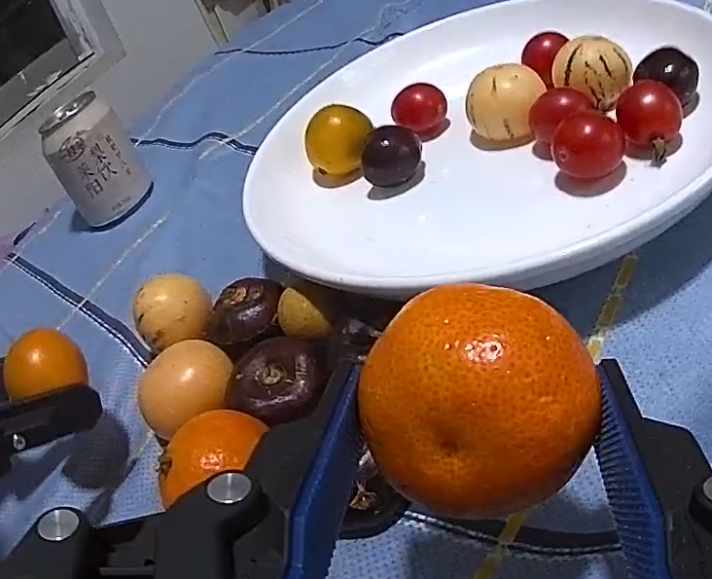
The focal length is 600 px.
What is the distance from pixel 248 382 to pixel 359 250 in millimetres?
81

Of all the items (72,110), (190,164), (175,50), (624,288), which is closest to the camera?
(624,288)

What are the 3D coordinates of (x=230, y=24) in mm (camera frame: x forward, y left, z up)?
(1601, 394, 747)

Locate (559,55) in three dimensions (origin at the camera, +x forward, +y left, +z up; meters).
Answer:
(0.271, -0.100, 0.117)

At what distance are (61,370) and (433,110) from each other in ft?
0.724

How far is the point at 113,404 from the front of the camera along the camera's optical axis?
0.273m

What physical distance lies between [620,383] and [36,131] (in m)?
1.476

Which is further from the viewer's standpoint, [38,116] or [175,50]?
[175,50]

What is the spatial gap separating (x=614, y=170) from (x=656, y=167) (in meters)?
0.021

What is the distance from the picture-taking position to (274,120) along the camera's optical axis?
1.467 feet

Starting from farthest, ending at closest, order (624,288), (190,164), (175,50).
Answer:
(175,50), (190,164), (624,288)

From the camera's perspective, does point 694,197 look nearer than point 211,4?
Yes

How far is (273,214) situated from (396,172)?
62mm

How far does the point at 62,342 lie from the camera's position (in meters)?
0.219

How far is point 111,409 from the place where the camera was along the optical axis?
10.66 inches

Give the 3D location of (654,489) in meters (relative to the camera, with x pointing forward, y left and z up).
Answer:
(0.075, -0.041, -0.030)

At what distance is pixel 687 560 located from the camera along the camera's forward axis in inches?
2.47

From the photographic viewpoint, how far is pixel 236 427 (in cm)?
18.7

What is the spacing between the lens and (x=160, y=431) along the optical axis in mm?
229

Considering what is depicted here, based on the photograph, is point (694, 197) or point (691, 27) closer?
point (694, 197)

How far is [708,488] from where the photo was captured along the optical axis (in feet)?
0.230

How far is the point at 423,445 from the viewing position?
10.4 centimetres
